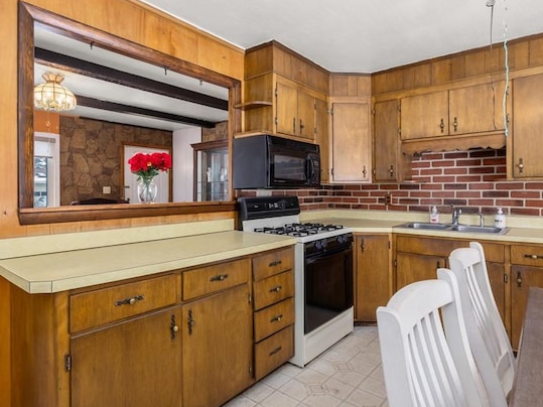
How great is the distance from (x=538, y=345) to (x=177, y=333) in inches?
53.0

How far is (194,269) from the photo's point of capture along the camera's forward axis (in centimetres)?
166

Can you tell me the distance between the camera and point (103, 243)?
1.90 meters

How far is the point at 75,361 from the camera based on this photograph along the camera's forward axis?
1245 mm

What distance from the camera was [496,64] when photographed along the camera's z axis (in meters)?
2.79

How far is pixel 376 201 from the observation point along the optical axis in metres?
3.71

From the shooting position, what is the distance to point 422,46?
9.21 ft

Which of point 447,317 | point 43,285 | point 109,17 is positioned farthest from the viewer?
point 109,17

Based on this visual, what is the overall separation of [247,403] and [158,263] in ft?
3.49

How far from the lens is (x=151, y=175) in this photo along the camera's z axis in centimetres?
230

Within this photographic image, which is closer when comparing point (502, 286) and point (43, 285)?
point (43, 285)

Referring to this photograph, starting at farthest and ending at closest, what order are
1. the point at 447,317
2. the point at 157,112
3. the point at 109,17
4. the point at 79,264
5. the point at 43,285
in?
the point at 157,112 > the point at 109,17 > the point at 79,264 > the point at 43,285 > the point at 447,317

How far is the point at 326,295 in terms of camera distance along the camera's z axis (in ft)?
8.45

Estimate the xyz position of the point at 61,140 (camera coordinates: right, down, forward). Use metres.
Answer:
(-1.23, -0.37, 1.96)

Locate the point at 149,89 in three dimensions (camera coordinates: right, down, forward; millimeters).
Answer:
(-839, -786, 2328)

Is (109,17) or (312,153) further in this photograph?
(312,153)

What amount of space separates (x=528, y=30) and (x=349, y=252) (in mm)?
2073

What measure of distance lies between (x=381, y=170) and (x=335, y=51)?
1.17m

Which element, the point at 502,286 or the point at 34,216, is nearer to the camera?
the point at 34,216

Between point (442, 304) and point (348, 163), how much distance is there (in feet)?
8.40

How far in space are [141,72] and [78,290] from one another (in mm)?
1543

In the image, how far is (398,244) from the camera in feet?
9.78

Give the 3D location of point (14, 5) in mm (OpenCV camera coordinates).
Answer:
(-1213, -935, 1572)
